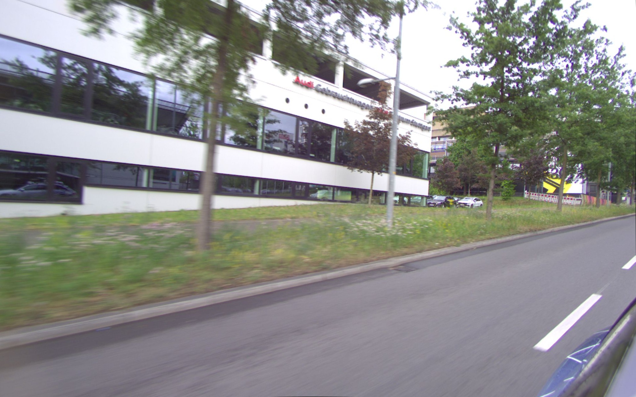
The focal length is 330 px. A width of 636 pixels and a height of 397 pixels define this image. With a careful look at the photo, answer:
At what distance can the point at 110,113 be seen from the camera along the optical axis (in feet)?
66.4

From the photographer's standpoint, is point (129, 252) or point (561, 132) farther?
point (561, 132)

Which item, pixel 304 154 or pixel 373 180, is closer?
pixel 373 180

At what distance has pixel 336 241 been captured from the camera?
799 centimetres

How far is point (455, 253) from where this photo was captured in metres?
8.64

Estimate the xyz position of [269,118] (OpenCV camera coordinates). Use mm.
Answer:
(-881, -1471, 6576)

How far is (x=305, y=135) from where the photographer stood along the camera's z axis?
941 inches

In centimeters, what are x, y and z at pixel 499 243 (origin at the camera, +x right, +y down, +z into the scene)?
(599, 151, 1061)

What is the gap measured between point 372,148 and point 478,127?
6633 mm

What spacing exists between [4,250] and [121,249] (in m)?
1.38

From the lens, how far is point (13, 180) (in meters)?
28.5

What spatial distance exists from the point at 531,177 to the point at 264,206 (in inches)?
1553

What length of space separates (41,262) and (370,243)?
20.8ft

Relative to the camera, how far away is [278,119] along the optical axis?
20.6 feet

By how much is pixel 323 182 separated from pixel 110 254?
17589mm

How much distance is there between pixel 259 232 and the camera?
853cm

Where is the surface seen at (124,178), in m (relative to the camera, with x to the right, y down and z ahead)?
(-17.69, -1.50, 30.66)

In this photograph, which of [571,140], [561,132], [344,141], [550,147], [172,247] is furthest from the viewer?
[344,141]

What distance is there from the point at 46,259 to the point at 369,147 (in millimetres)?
16960

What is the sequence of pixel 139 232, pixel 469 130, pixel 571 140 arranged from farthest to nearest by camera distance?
pixel 571 140 > pixel 469 130 > pixel 139 232

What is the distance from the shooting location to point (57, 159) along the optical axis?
42.9ft

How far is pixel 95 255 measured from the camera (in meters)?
5.16
